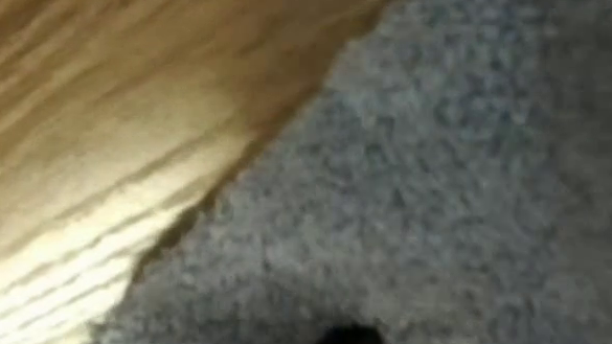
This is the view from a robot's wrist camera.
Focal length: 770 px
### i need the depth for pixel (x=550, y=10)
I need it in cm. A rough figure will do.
Its depth is about 10 centimetres.

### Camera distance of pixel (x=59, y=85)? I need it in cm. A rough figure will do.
That's 13 centimetres.

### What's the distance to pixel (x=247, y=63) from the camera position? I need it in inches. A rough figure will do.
I'd estimate 5 inches.

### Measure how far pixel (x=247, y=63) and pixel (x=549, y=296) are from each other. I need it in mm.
I'd say 61 millimetres.

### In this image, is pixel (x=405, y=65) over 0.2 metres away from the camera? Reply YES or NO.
NO

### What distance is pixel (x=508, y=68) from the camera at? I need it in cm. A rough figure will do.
Roughly 11 centimetres.

